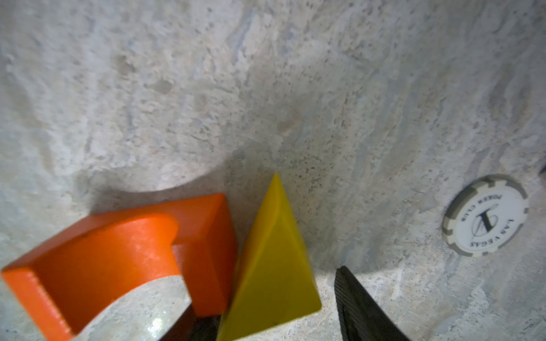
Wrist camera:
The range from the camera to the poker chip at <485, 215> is 9.3 centimeters.
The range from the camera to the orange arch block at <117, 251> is 6.7 centimeters.
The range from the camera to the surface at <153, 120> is 7.2 centimeters.
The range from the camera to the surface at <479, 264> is 10.6 centimeters.
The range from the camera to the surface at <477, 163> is 8.8 centimeters.
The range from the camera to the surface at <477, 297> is 11.4 centimeters.
